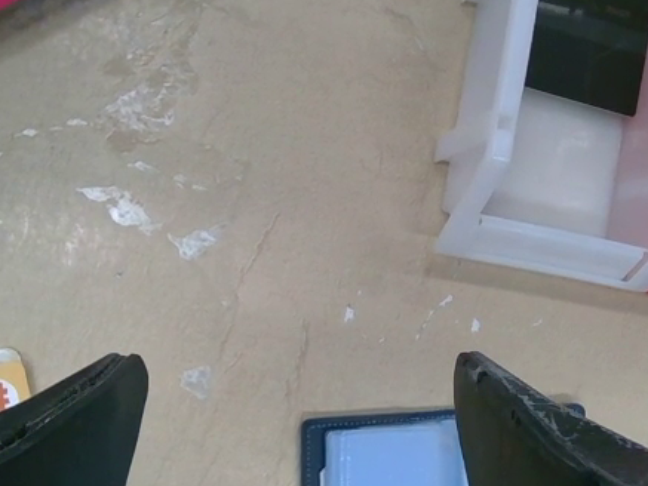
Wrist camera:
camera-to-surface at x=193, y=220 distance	32 centimetres
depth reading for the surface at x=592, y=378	36 centimetres
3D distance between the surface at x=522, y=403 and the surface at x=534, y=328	26 centimetres
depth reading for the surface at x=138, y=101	32 centimetres
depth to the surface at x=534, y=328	35 centimetres
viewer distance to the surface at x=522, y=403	10 centimetres
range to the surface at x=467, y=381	13 centimetres
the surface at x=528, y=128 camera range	36 centimetres
